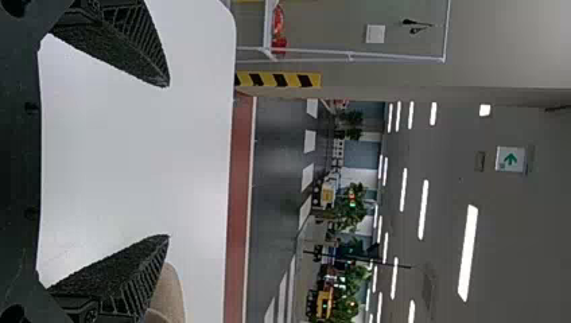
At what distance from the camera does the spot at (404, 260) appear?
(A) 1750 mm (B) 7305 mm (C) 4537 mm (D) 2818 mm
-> (B) 7305 mm
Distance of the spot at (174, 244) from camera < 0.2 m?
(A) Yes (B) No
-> (B) No
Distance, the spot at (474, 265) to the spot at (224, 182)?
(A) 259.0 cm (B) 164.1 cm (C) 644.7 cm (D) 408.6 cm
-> (D) 408.6 cm
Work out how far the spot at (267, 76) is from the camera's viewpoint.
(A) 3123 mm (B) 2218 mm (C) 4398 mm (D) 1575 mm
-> (B) 2218 mm
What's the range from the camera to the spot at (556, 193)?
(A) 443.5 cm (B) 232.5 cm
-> (B) 232.5 cm
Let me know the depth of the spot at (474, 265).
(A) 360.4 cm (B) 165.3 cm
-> (A) 360.4 cm
